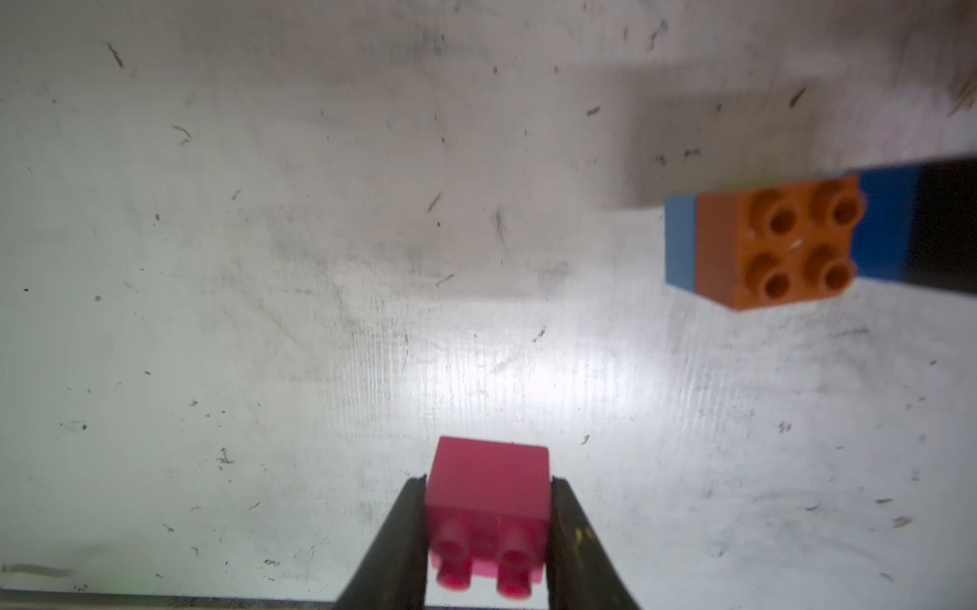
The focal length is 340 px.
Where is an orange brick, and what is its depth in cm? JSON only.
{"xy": [771, 236], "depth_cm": 10.2}
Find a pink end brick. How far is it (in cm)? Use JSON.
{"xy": [486, 498], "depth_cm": 8.9}
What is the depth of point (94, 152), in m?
0.172
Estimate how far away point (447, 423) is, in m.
0.201
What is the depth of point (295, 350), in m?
0.194
